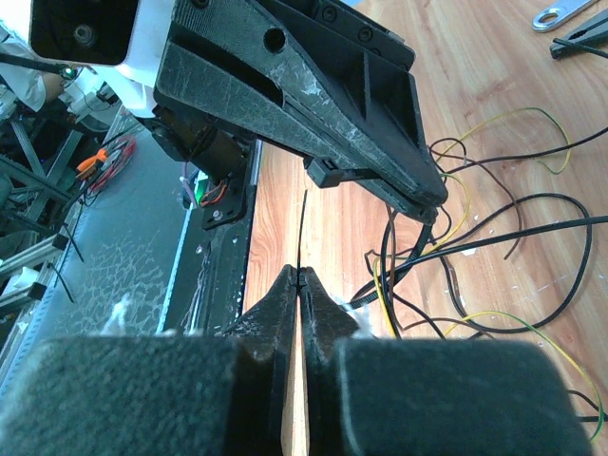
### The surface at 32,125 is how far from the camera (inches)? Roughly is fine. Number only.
134

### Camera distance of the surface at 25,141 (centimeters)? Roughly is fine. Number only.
314

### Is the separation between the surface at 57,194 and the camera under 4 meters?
yes

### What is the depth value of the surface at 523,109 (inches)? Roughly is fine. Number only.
13

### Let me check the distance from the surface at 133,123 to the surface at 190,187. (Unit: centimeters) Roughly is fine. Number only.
47

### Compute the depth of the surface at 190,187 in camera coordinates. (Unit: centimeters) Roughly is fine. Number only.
58

